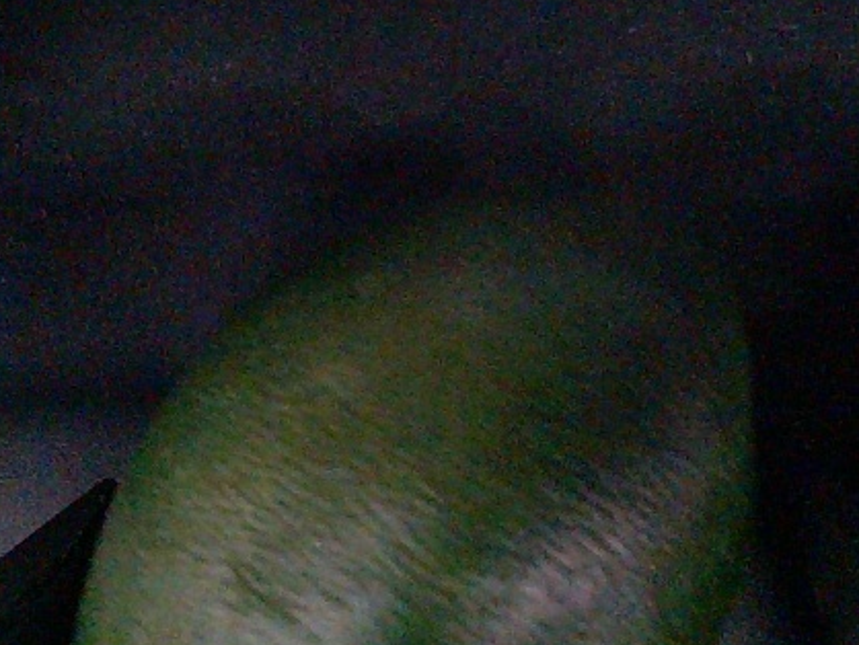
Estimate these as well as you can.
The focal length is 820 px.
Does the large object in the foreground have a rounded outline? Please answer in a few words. Yes, it does.
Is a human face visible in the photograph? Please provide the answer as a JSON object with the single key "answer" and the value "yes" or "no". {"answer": "no"}
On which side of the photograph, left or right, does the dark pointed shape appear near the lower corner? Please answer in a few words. On the left side.
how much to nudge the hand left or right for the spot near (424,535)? left 0.005 m
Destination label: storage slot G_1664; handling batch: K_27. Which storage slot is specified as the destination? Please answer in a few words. Storage slot G_1664.
